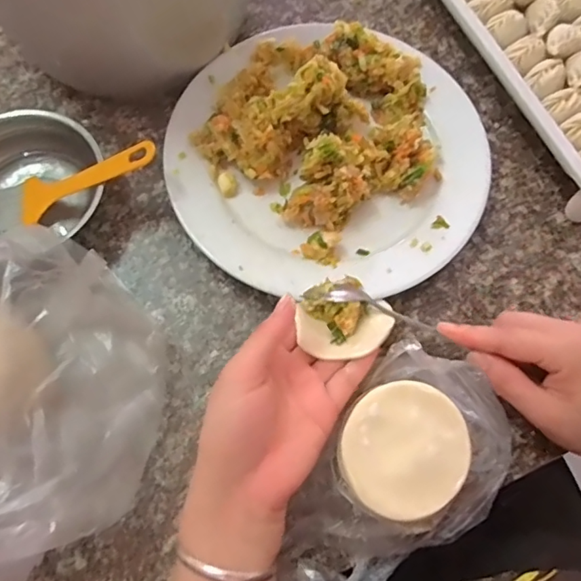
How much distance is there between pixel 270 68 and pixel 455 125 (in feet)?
0.53

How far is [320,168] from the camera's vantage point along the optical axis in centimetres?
36.8

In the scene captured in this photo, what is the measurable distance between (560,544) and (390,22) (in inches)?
18.41

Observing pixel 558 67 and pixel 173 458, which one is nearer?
pixel 173 458

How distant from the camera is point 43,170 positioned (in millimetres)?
401

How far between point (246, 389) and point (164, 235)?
0.17 m

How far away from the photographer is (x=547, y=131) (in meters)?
0.39

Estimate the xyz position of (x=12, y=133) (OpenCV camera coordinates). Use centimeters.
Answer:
(-20.8, -11.7, 38.2)

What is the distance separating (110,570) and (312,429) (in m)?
0.16

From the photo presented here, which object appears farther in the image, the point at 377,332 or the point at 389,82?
the point at 389,82

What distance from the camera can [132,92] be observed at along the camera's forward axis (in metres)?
0.43

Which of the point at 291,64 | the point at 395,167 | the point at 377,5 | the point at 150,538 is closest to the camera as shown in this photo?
the point at 150,538

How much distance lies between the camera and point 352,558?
328 millimetres

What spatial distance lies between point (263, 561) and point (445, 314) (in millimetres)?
213

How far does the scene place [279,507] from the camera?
27.5 cm

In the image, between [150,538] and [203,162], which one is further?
[203,162]

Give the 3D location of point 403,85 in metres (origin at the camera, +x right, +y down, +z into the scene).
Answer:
(0.091, -0.164, 0.411)

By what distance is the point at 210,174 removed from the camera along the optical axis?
0.40 meters

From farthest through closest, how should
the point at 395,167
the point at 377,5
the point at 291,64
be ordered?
the point at 377,5 → the point at 291,64 → the point at 395,167

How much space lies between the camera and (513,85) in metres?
0.41

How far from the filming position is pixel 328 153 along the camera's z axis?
1.184 feet

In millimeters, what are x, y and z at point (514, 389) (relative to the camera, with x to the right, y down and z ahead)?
(138, 62, 317)

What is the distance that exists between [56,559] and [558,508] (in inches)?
15.63
